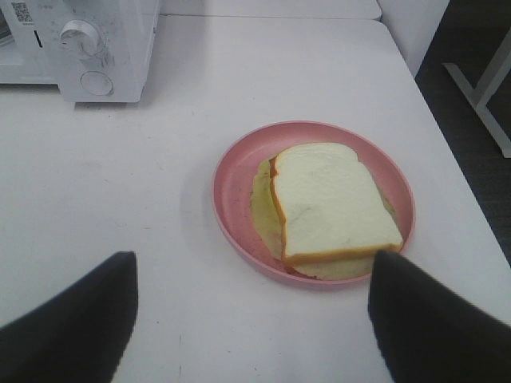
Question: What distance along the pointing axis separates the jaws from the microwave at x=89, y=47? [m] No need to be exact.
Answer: approx. 0.35 m

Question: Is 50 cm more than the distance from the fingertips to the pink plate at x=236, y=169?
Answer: yes

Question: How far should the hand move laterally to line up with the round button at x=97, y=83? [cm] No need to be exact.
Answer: left 18 cm

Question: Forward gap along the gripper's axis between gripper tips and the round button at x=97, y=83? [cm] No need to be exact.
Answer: approx. 39 cm

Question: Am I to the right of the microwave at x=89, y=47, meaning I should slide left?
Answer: yes

